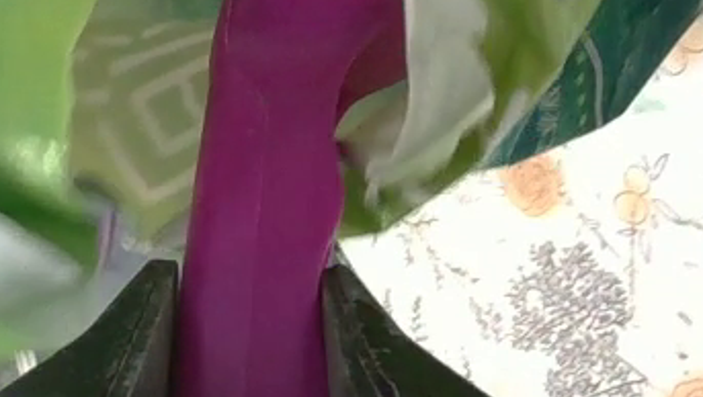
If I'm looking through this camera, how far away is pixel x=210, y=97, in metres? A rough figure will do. 0.13 m.
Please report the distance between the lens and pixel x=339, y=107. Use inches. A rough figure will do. 5 in.
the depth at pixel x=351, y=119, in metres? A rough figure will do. 0.13 m.
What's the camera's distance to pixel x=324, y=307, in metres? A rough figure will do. 0.12 m.
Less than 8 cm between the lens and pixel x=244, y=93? No.
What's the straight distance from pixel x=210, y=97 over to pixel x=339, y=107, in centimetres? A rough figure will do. 2 cm.
